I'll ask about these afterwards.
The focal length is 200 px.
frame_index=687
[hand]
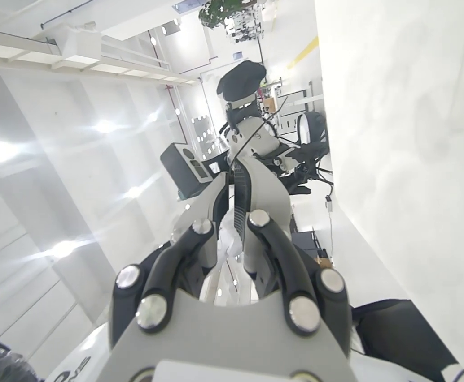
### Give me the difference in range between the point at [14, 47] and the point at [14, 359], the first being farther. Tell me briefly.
Just about 8.4 feet.

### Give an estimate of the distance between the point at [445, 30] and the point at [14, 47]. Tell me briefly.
About 17.1 feet apart.

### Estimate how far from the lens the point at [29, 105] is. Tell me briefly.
Around 11.0 feet.

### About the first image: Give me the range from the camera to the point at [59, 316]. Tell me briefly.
I'd say 12.1 feet.

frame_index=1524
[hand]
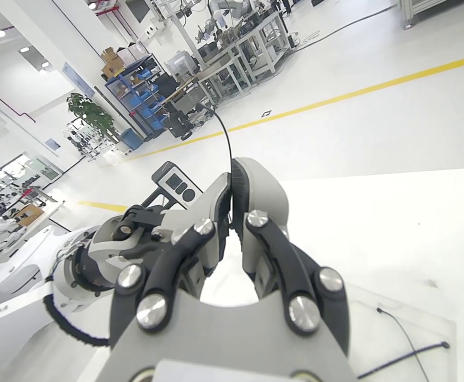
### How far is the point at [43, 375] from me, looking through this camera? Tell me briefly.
About 5.1 feet.

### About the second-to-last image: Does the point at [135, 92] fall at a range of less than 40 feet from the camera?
yes

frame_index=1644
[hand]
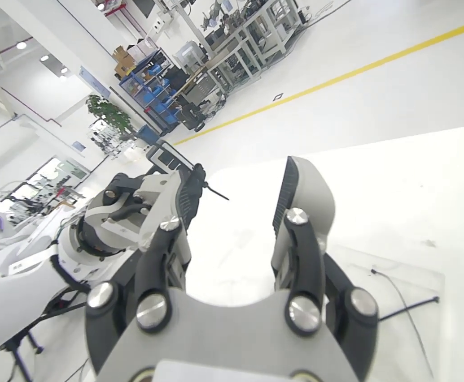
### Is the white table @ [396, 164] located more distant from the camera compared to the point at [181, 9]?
no

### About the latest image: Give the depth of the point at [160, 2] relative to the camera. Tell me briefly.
Its depth is about 10.4 feet.

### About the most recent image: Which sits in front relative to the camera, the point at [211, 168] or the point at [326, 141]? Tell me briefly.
The point at [326, 141] is nearer.

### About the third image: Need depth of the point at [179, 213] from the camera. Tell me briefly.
0.3 feet or so.

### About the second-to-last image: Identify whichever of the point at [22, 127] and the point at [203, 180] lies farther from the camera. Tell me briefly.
The point at [22, 127], by depth.

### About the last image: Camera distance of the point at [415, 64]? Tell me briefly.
I'd estimate 4.4 feet.

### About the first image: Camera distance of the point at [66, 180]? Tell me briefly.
I'd estimate 12.1 feet.

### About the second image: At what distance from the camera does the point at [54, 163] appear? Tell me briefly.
Roughly 17.6 feet from the viewpoint.

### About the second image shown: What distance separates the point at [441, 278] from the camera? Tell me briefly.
That's 0.8 feet.

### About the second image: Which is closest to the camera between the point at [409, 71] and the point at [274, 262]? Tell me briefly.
It's the point at [274, 262].

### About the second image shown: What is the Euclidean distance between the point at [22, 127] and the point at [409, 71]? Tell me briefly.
Close to 25.1 feet.

